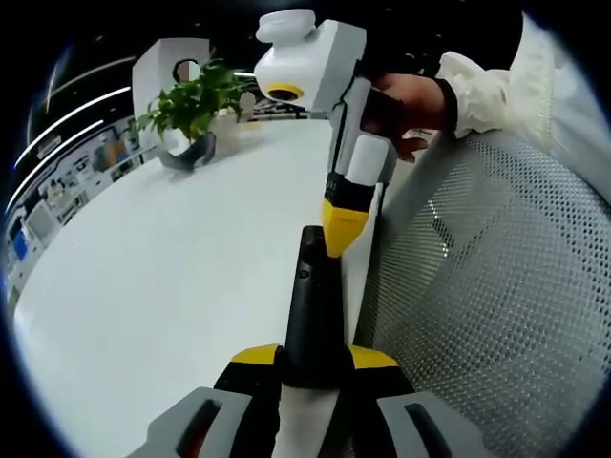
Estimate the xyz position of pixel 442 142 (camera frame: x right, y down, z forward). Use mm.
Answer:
(130, -103, 157)

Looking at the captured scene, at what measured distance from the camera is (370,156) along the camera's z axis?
110 mm

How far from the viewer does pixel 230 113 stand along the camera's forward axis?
0.47m

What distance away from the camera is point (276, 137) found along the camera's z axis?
68.4cm

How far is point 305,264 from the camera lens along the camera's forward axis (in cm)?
15.6

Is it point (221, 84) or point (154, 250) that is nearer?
point (154, 250)

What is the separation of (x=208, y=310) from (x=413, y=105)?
0.23 m

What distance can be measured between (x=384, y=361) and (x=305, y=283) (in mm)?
78

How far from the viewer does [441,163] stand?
0.16 metres

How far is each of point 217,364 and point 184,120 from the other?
607 millimetres

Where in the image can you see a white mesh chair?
(495,286)

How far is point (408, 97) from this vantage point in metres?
0.11

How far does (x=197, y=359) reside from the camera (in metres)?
0.11

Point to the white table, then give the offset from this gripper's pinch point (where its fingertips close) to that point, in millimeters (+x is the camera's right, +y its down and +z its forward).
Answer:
(163, 268), offset (-171, -22, 58)

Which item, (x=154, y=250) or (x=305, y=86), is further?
(x=154, y=250)

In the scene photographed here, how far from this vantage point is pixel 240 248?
208mm

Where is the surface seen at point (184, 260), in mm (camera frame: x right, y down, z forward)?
(-148, 19, 194)

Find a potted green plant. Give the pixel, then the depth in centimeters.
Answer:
[191,105], 37.9 centimeters

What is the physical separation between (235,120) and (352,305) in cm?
61.2

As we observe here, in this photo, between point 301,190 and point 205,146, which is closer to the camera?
point 301,190

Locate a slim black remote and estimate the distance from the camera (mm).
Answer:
[310, 305], 127 mm
